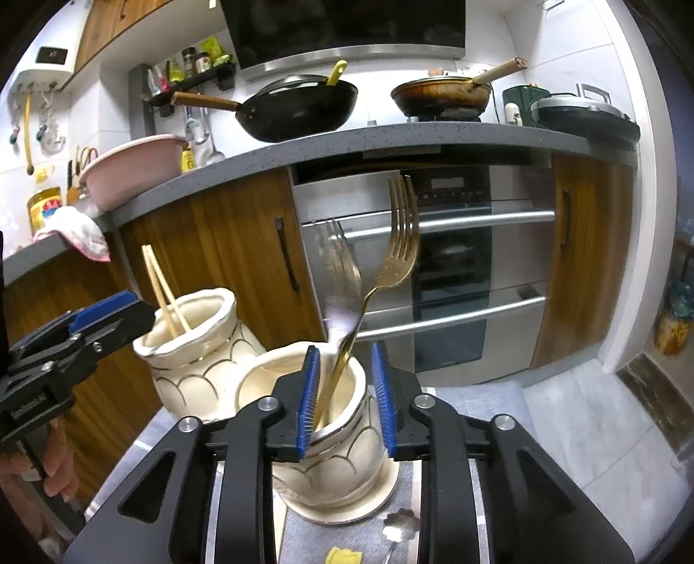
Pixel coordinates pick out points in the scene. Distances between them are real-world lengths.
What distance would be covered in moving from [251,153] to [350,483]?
0.482 m

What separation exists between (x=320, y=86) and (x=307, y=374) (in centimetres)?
66.7

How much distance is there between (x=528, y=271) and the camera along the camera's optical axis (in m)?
0.541

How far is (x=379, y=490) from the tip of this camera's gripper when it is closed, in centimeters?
11.2

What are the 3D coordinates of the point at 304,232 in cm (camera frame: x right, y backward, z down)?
(-8.2, -49.9, -10.4)

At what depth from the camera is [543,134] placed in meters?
0.384

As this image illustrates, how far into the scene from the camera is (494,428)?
0.065 m

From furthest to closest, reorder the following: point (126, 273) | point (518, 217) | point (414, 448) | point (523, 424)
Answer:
point (126, 273) > point (518, 217) > point (523, 424) > point (414, 448)

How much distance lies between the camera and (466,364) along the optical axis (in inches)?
25.82

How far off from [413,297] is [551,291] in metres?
0.399

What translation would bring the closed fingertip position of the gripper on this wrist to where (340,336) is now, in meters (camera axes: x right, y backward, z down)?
(-0.005, -0.016, -0.009)

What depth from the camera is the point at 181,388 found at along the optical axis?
0.132m

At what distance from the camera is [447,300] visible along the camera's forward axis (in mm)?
571

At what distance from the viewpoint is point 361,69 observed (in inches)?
31.22

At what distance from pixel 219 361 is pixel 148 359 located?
0.047 m

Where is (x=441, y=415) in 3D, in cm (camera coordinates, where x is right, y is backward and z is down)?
(2.9, -7.3, 4.0)

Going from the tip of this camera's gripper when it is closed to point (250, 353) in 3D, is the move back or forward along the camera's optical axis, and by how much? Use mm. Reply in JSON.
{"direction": "forward", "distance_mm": 38}

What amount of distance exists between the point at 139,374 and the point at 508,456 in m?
0.743

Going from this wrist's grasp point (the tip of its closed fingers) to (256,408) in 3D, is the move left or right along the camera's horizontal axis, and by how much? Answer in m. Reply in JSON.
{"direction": "left", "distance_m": 0.030}

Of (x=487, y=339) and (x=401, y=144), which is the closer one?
(x=401, y=144)

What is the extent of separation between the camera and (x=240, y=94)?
2.662 ft

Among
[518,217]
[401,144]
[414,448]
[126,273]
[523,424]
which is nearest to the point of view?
[414,448]

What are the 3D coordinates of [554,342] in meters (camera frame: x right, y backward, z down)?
(0.654, -0.645, 0.176)

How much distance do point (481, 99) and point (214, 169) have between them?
71.2 cm

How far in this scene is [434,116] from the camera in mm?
626

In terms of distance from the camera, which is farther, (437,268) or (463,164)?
(437,268)

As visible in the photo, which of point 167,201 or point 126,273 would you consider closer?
point 167,201
